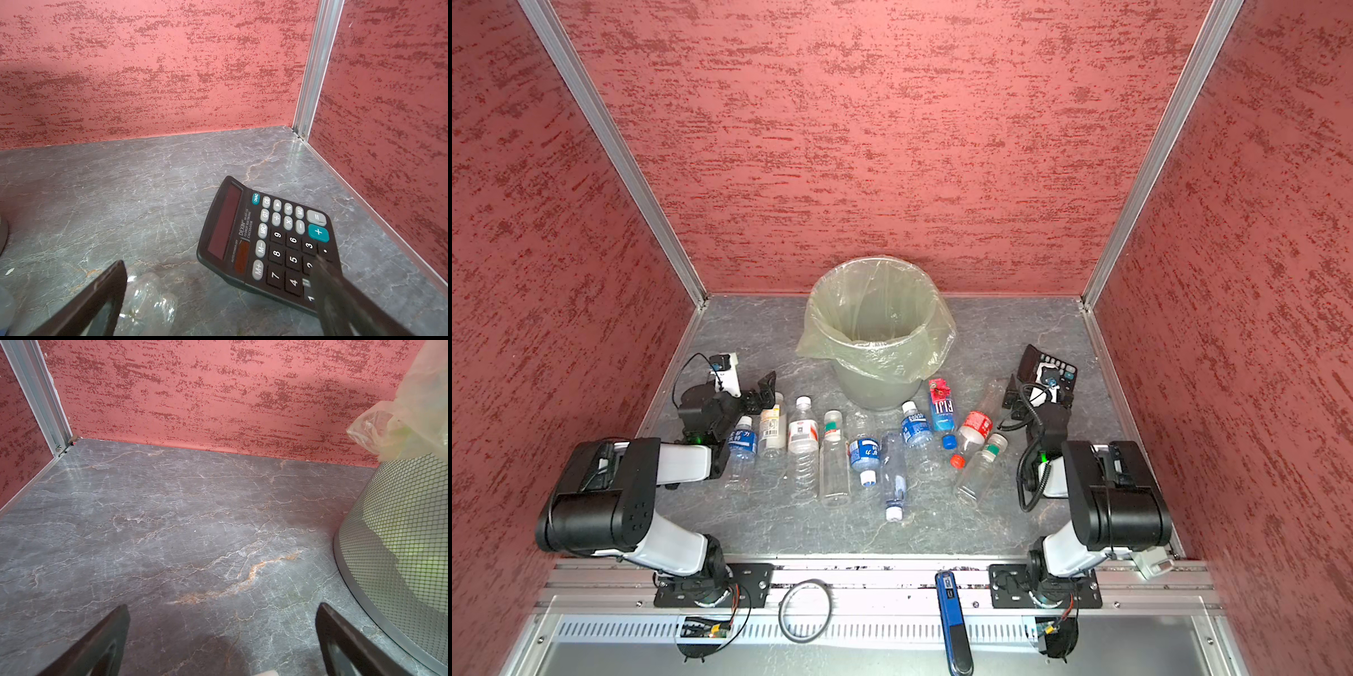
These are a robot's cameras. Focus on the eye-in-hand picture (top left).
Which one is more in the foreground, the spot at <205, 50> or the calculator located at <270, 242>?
the calculator located at <270, 242>
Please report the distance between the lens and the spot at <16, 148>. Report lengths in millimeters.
395 millimeters
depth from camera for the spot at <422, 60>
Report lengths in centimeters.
25 centimeters
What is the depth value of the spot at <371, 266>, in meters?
0.21 meters
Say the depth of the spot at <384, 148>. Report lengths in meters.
0.31 meters
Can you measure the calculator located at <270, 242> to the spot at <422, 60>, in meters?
0.29 meters
